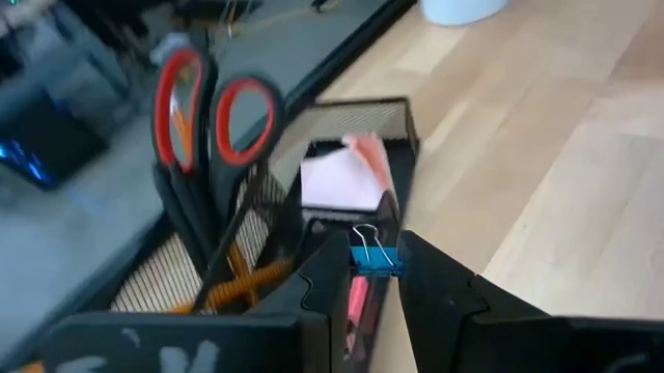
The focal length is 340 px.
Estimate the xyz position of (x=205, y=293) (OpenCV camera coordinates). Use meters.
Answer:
(-0.064, 0.052, 0.167)

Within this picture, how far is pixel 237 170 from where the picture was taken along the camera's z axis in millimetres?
181

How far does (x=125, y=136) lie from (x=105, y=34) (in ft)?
3.132

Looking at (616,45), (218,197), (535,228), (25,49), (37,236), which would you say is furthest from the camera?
(25,49)

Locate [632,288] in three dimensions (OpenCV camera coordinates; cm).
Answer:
(16.0, 5.3, 18.0)

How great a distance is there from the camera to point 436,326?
6.9 centimetres

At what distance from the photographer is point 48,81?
211.0 cm

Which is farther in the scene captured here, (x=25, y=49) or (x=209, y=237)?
(x=25, y=49)

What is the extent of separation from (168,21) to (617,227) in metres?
3.917

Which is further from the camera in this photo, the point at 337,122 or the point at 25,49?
the point at 25,49

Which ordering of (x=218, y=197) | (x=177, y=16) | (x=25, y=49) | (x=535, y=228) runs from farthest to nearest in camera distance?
1. (x=177, y=16)
2. (x=25, y=49)
3. (x=535, y=228)
4. (x=218, y=197)

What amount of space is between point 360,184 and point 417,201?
4.6 cm

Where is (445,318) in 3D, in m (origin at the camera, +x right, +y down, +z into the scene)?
(0.021, 0.025, 0.064)

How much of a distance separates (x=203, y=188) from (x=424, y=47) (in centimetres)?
30.2

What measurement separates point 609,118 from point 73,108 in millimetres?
3051

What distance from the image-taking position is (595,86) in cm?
26.8

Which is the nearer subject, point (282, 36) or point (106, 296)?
point (106, 296)

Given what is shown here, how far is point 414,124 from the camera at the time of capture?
285 millimetres

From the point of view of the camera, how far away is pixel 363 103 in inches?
10.51

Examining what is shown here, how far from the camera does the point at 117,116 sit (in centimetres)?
257.9

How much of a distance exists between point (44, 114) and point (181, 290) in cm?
246.7

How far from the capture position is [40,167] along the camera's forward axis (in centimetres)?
214.2

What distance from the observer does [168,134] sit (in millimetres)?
186
